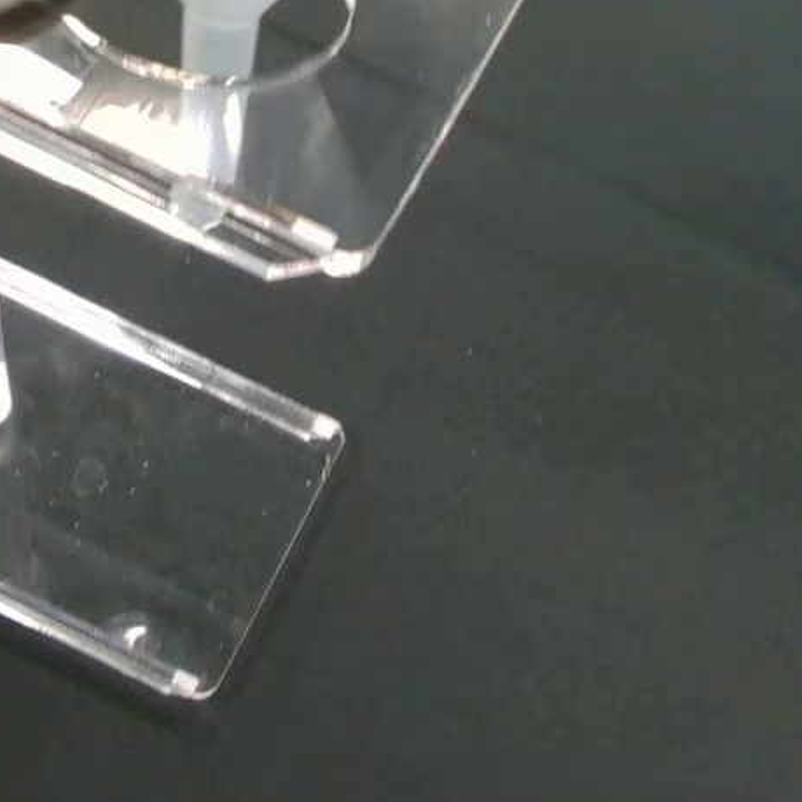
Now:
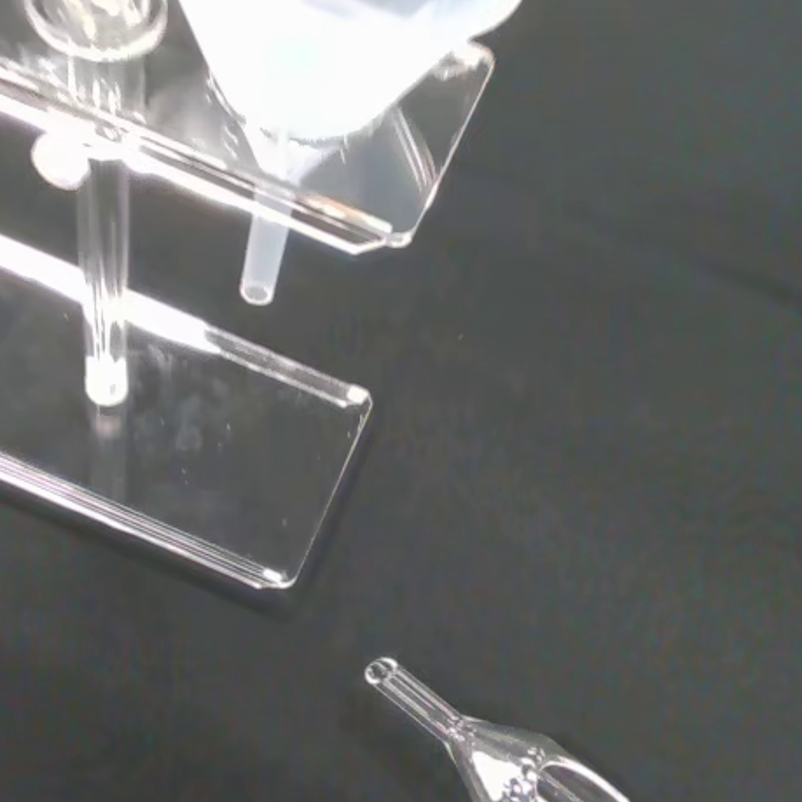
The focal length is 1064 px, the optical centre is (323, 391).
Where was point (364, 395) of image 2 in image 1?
[334, 428]
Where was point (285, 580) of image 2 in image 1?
[203, 689]
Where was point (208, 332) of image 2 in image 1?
[132, 334]
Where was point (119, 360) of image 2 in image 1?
out of view
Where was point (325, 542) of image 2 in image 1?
[265, 632]
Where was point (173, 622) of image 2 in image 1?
[42, 743]
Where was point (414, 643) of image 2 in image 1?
[375, 784]
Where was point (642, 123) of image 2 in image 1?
[715, 85]
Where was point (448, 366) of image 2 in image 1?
[448, 391]
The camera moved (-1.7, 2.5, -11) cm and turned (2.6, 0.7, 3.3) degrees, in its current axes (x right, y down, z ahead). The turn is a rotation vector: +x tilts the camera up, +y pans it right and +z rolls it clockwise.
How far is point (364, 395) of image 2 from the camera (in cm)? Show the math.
In image 1: (334, 428)
Lens distortion: small
Corrected for the turn = (334, 428) rotated by (-2.6, -0.7, -3.3) degrees = (325, 476)
Parallax in y = 476 - 395 = 81 px
Pixels from centre = 476 - 391 = 85 px
Depth = (focal length * move down - pixels from centre * move ahead) / parallax = (1064 * 2.5 - 85 * (-11)) / 81 = (2660 - (-935)) / 81 = 3595 / 81 = 44.4 cm
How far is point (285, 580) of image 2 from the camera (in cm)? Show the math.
In image 1: (203, 689)
Lens distortion: small
Corrected for the turn = (203, 689) rotated by (-2.6, -0.7, -3.3) degrees = (207, 749)
Parallax in y = 749 - 580 = 169 px
Pixels from centre = 749 - 391 = 358 px
Depth = (focal length * move down - pixels from centre * move ahead) / parallax = (1064 * 2.5 - 358 * (-11)) / 169 = (2660 - (-3938)) / 169 = 6598 / 169 = 39.0 cm
